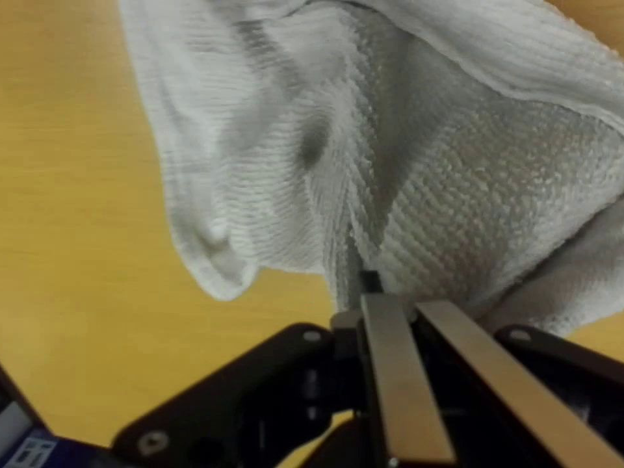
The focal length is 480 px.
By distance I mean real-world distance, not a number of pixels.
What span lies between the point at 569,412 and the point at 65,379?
0.68 metres

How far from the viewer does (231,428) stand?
8.5 centimetres

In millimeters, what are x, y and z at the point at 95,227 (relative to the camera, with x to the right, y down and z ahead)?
(-202, -6, 436)

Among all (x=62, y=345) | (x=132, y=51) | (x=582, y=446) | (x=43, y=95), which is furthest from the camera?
(x=62, y=345)

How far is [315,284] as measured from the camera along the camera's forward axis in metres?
0.39

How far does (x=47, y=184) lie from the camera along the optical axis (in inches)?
16.70

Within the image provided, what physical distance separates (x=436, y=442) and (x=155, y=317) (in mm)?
456

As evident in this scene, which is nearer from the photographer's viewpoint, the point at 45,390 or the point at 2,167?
the point at 2,167

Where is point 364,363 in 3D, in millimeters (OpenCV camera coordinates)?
(12, 30, 109)

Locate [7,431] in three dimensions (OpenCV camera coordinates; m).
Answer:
(-1.194, 0.774, 1.826)

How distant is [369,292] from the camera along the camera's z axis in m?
0.15

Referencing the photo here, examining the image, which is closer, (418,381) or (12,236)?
(418,381)

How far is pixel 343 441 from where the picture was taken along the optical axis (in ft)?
0.29

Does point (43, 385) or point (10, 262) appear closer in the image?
point (10, 262)

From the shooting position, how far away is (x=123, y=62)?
323 millimetres

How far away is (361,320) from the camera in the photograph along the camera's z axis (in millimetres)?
131

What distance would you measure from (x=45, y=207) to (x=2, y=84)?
4.69 inches

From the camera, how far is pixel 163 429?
0.08 metres

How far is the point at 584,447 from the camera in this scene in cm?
7.5

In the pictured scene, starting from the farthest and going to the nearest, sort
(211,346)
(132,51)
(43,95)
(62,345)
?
(62,345) → (211,346) → (43,95) → (132,51)

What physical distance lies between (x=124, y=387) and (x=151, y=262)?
245mm

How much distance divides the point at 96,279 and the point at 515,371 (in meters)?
0.47

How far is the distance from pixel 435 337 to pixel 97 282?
1.464 ft
